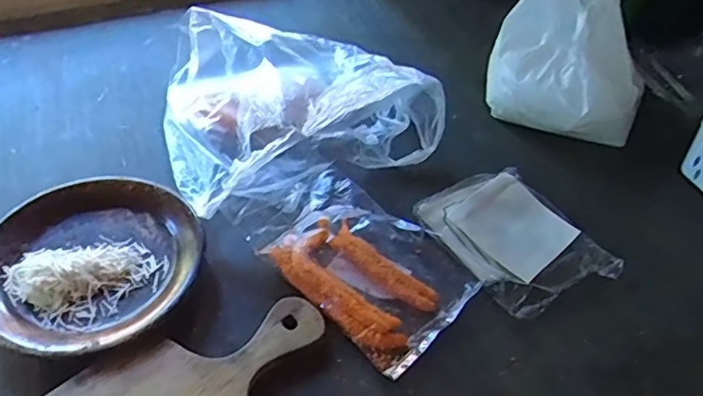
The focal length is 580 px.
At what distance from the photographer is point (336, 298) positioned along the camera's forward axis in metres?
0.504

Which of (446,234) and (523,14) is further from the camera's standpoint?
(523,14)

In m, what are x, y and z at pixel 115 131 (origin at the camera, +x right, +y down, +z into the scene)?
(-0.265, -0.075, 0.654)

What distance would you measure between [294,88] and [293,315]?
0.250 m

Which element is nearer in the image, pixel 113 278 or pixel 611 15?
pixel 113 278

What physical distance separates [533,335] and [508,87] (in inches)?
12.32

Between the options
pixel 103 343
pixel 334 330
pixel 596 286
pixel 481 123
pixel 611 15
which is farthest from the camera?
pixel 481 123

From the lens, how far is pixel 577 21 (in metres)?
0.635

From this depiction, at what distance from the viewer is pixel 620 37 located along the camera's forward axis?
0.655m

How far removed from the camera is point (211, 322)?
496 mm

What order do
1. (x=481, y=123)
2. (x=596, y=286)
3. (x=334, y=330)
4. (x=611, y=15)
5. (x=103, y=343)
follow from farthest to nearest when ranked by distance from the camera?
(x=481, y=123)
(x=611, y=15)
(x=596, y=286)
(x=334, y=330)
(x=103, y=343)

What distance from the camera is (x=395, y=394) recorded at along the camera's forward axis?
0.460m

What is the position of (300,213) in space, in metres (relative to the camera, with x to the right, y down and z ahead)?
(-0.051, 0.015, 0.576)

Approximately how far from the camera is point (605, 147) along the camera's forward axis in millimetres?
702

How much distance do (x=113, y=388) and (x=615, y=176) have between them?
22.37 inches

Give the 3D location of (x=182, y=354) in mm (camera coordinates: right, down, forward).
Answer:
(-134, 124, 460)

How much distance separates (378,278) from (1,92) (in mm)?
504

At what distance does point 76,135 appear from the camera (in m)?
0.646

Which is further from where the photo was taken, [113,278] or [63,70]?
[63,70]

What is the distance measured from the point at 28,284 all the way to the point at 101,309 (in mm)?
63

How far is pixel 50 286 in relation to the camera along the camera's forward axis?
48.5 cm

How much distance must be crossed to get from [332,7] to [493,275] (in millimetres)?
565

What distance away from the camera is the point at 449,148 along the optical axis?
664 millimetres
